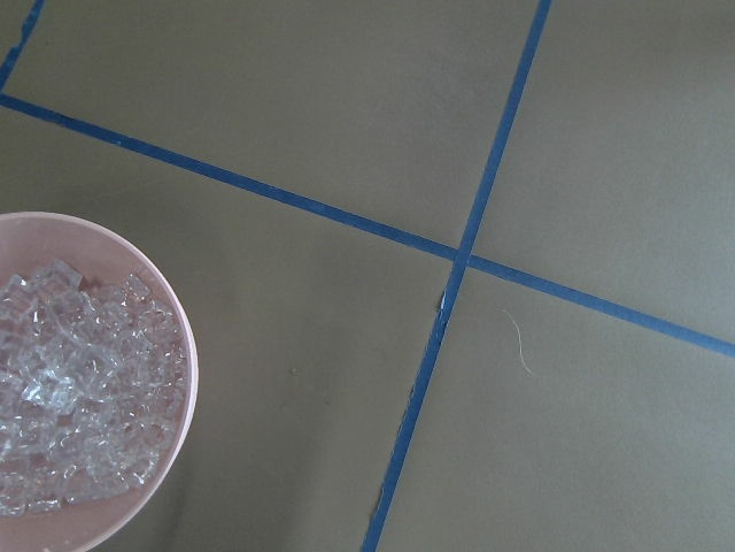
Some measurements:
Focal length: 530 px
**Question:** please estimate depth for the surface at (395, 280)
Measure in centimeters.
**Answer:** 41.3 cm.

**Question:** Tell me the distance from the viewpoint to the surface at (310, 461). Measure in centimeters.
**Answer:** 38.9 cm.

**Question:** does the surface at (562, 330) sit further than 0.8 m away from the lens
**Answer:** No.

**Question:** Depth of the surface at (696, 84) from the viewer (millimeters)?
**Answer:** 449 mm.

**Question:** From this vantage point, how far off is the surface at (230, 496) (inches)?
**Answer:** 15.1 in.

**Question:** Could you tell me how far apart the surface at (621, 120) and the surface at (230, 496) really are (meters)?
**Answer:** 0.427 m.

